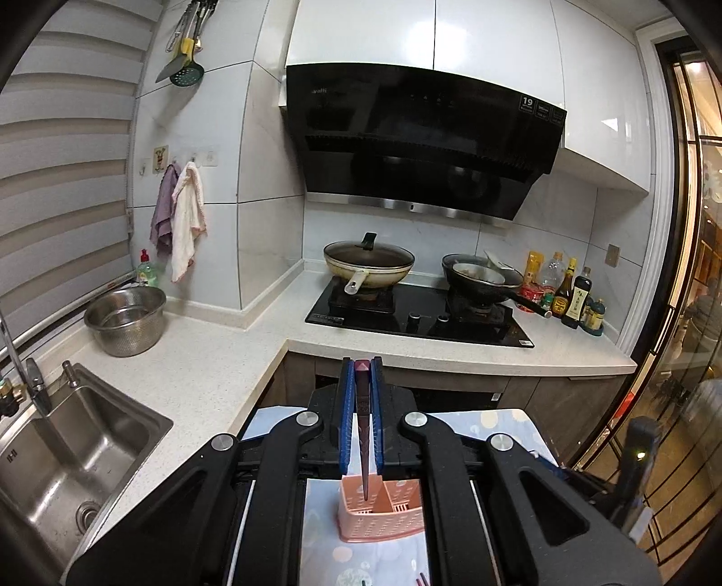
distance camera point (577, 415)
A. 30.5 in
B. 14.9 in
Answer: A.
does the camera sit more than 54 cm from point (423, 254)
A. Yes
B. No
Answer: A.
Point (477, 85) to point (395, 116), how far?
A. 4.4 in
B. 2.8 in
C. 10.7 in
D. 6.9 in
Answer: C.
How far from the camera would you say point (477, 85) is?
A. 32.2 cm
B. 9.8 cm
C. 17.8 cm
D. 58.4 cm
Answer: D.
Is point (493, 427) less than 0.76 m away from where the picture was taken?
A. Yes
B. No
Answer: A.
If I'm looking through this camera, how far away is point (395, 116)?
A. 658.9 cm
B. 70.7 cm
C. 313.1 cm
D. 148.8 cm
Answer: B.
